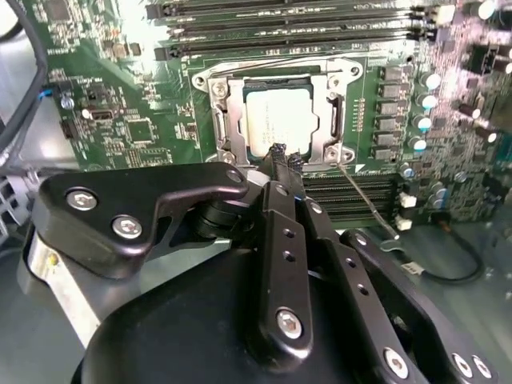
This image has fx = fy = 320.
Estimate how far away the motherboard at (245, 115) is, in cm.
20.3
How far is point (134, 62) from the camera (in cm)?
18.9
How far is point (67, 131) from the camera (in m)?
0.21
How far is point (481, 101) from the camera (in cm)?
19.4
